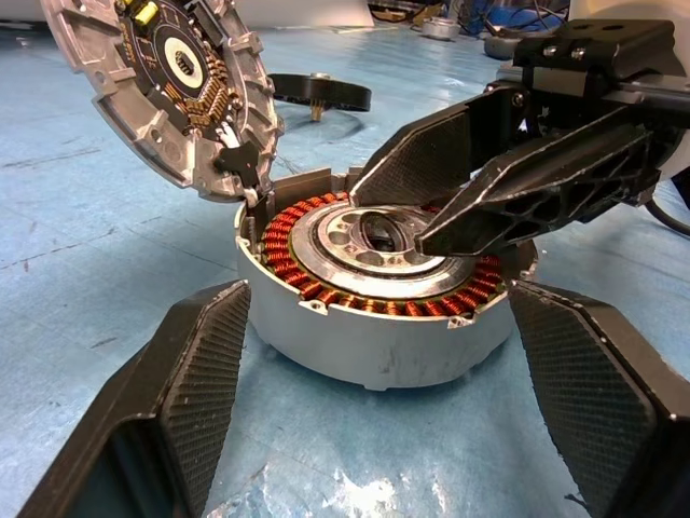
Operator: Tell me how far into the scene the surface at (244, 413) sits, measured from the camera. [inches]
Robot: 4.4 inches
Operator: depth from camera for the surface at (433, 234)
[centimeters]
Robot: 10.8 centimeters
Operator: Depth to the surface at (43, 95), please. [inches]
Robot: 12.2 inches
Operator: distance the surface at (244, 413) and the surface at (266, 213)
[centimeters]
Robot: 7.1 centimeters
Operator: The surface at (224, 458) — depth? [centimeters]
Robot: 10.0 centimeters
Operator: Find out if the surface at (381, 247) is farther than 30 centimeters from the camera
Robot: no
